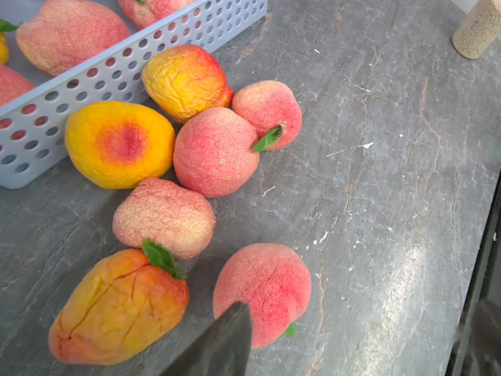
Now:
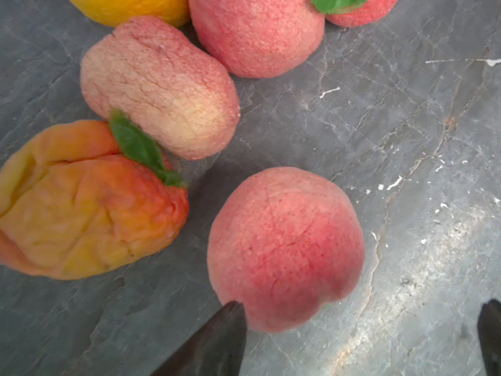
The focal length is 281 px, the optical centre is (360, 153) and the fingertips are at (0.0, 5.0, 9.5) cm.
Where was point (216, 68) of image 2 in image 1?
[199, 197]
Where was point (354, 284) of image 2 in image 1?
[310, 311]
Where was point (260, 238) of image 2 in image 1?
[250, 282]
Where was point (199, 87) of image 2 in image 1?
[194, 211]
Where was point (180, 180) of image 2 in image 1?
[182, 274]
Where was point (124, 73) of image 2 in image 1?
[149, 215]
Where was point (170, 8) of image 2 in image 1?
[160, 168]
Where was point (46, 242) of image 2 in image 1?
[113, 330]
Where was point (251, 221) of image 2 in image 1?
[243, 275]
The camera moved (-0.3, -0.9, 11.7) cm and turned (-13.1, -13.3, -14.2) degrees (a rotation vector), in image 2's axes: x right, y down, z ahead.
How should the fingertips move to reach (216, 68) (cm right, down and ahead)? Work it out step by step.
Same point in image 1: (199, 197)
Lens distortion: small
Without the rotation = (199, 197) rotated by (13.1, 13.3, 14.2) degrees = (278, 102)
Parallax in x = 278 - 216 = 62 px
Pixels from centre = 278 - 360 = -82 px
Depth = (focal length * move right - pixels from centre * move ahead) / parallax = (281 * (-0.3) - (-82) * 11.7) / 62 = (-84.3 - (-959.4)) / 62 = 875.1 / 62 = 14.1 cm
Right of the camera ≈ -7.2 cm
Down from the camera ≈ -4.0 cm
Offset = (right, down, depth) - fingertips = (-7.2, -4.0, 14.1) - (0.0, 5.0, 9.5) = (-7.2, -9.0, 4.6) cm
Is that point where the fingertips would close? no
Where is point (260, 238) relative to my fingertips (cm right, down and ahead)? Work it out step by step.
Same point in image 1: (250, 282)
Lens distortion: small, but non-square pixels can throw off triangulation
Depth by eye ≈ 10.7 cm
Right of the camera ≈ -3.8 cm
Down from the camera ≈ 3.0 cm
Offset = (right, down, depth) - fingertips = (-3.8, 3.0, 10.7) - (0.0, 5.0, 9.5) = (-3.8, -2.0, 1.2) cm
Is that point where the fingertips would close? no
